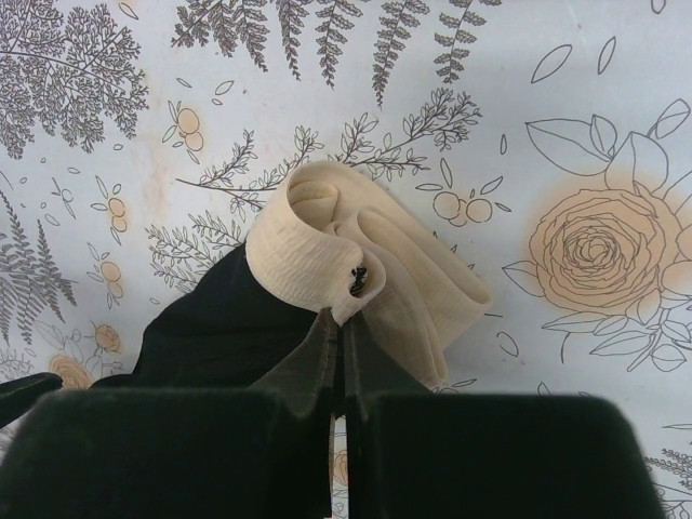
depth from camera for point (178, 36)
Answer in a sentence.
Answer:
Along the camera's viewing axis, point (178, 36) is 15.4 cm out.
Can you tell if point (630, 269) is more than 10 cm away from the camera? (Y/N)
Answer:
Y
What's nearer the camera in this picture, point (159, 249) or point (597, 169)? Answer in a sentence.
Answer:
Of point (159, 249) and point (597, 169), the shallower in depth is point (597, 169).
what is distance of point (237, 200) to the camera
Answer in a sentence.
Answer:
The estimated depth of point (237, 200) from the camera is 17.0 cm.
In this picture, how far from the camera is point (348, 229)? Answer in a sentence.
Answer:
The distance from the camera to point (348, 229) is 13.7 cm.
